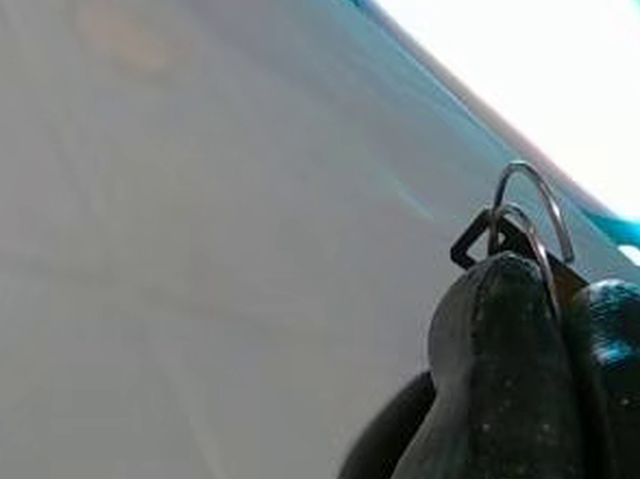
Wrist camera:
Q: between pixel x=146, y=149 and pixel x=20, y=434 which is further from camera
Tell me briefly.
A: Looks like pixel x=146, y=149.
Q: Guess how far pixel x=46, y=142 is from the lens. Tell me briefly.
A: Close to 31.8 cm.
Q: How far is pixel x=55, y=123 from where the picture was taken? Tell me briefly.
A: 33.0 cm.
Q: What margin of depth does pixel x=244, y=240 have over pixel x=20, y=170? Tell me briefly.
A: It's 5.4 cm farther away.
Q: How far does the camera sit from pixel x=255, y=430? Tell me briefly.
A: Around 26.7 cm.
